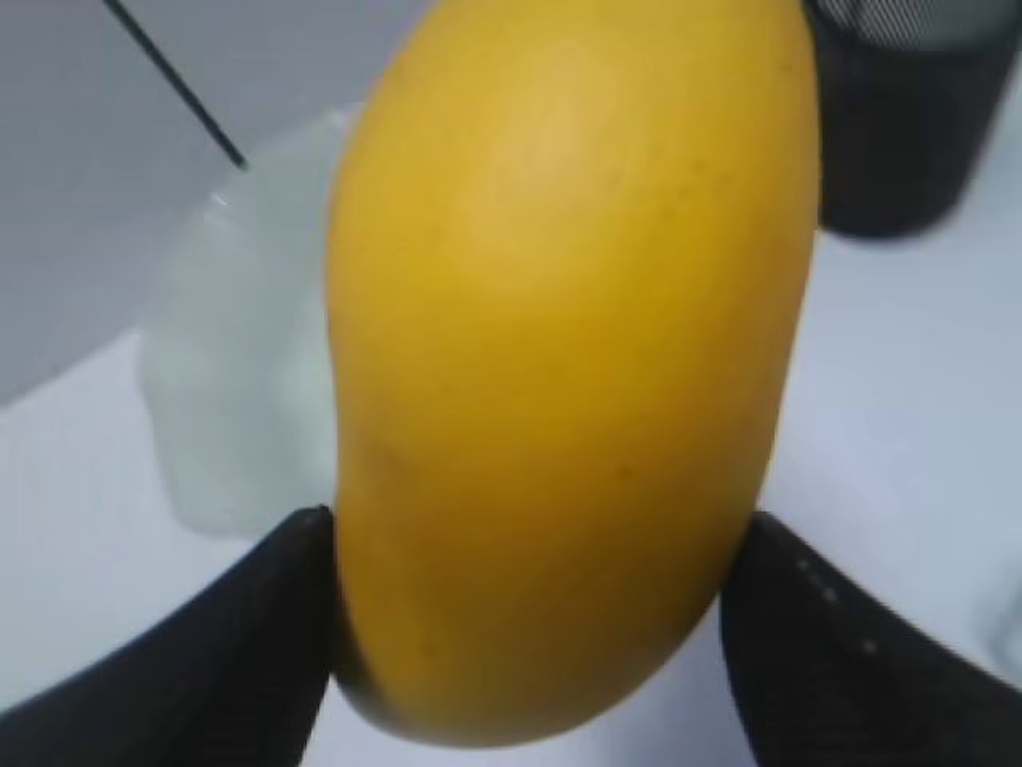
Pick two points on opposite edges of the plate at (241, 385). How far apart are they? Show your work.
Physical size ~ 16.0 cm
Edge pixels: (229, 538), (254, 152)
Size in the image = sqrt((254 - 229)**2 + (538 - 152)**2) = 387 px
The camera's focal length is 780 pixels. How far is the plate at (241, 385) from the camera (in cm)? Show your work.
Depth = focal length * physical size / size in the image = 780 * 16.0 / 387 = 32.2 cm
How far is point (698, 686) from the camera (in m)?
0.27
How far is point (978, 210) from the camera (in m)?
0.32
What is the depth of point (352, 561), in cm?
10.0
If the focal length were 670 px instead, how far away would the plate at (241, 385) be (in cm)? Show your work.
Depth = focal length * physical size / size in the image = 670 * 16.0 / 387 = 27.7 cm
